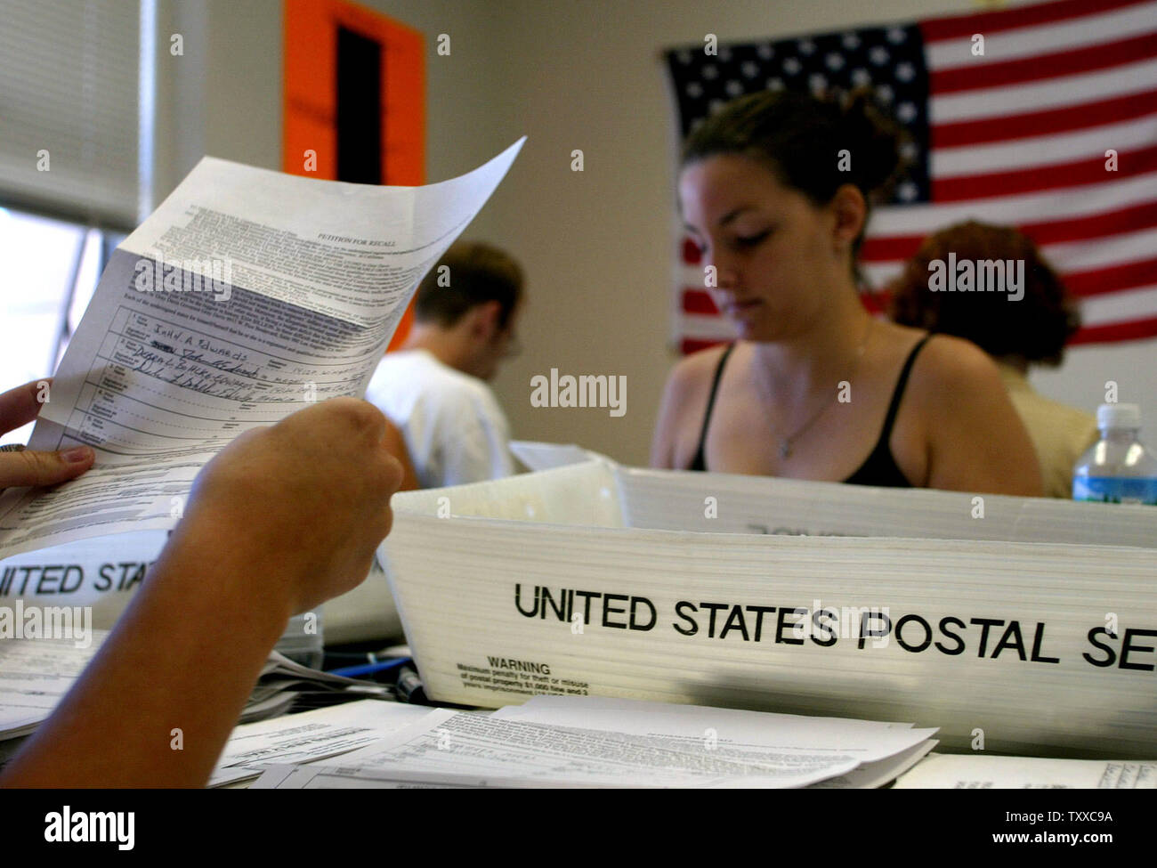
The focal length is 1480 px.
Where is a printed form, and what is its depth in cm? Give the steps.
Position in the image: (614, 748)
Edge pixels: (254, 785), (929, 743)
Size in pixels = sqrt((929 - 254)**2 + (785 - 743)**2) = 676 px
Physical size ~ 31.5 cm
Distance = focal length * physical size / size in pixels = 1480 * 31.5 / 676 = 69.0 cm
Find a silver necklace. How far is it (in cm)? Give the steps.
Position in the image: (828, 403)
Edge pixels: (781, 458), (875, 320)
Size in pixels = sqrt((875 - 781)**2 + (458 - 320)**2) = 167 px
Physical size ~ 15.7 cm
Distance = focal length * physical size / size in pixels = 1480 * 15.7 / 167 = 139.1 cm
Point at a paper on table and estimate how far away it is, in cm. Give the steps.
Position in the image: (573, 757)
Edge pixels: (323, 762), (920, 739)
Size in pixels = sqrt((920 - 323)**2 + (762 - 739)**2) = 597 px
Physical size ~ 27.3 cm
Distance = focal length * physical size / size in pixels = 1480 * 27.3 / 597 = 67.7 cm
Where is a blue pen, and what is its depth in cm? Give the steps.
Position in the image: (369, 668)
Edge pixels: (330, 674), (408, 661)
Size in pixels = sqrt((408 - 330)**2 + (674 - 661)**2) = 79 px
Physical size ~ 4.8 cm
Distance = focal length * physical size / size in pixels = 1480 * 4.8 / 79 = 89.9 cm
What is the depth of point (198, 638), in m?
0.64
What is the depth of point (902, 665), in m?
0.71
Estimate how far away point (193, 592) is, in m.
0.65
